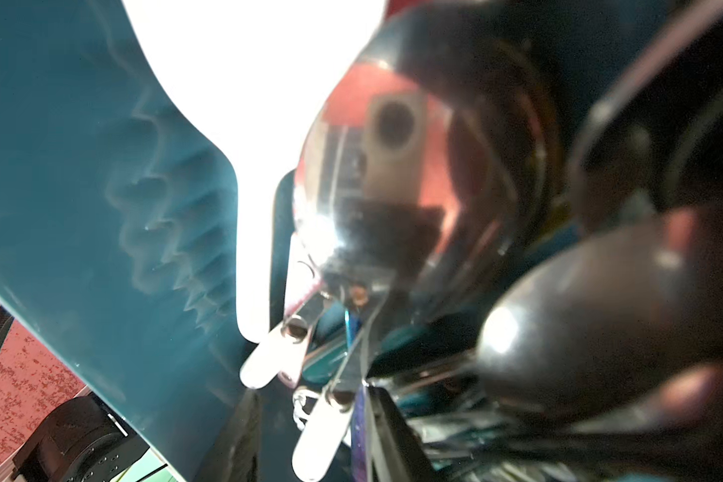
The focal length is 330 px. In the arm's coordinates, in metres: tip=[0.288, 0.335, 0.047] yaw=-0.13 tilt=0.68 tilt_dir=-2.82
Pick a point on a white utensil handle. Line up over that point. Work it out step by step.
White utensil handle: pixel (316, 447)
Spot straight below the gripper: (326, 390)
Gap right in the image ~ 0.002 m
Gap up in the image ~ -0.029 m
Image right, in the arm's axes = (cos(yaw), sin(yaw)) = (cos(-0.13), sin(-0.13)) = (0.992, -0.130)
Image up, in the arm's axes = (-sin(yaw), cos(yaw)) = (0.130, 0.992)
Move = gap right * image right + gap up * image up = 0.002 * (0.992, -0.130) + (-0.029) * (0.130, 0.992) = (-0.002, -0.029) m
Goal = tip + move = (0.288, 0.335) + (-0.002, -0.029) = (0.286, 0.306) m
Distance to move = sqrt((-0.002)**2 + (-0.029)**2) = 0.029 m
Lined up already (within 0.02 m)? 0.029 >= 0.02, so no
